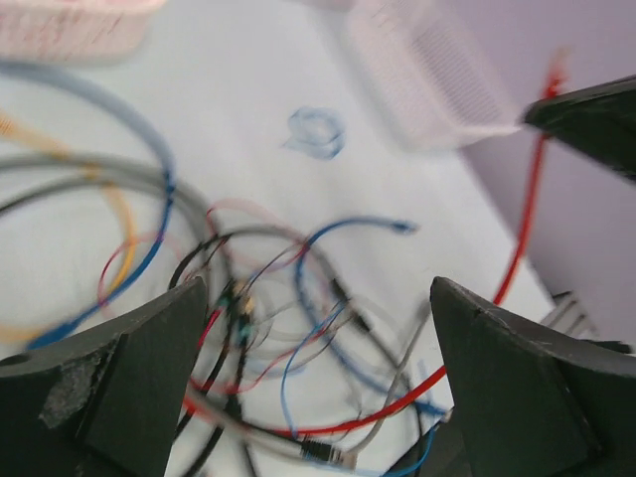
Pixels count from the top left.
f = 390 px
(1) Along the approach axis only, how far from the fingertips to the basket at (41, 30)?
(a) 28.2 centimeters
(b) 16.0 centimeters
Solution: (a)
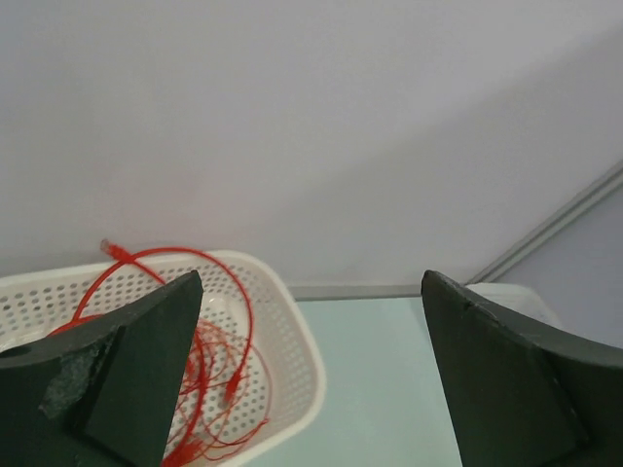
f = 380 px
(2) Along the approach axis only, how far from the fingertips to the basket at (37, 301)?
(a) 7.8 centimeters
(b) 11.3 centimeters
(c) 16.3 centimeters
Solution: (b)
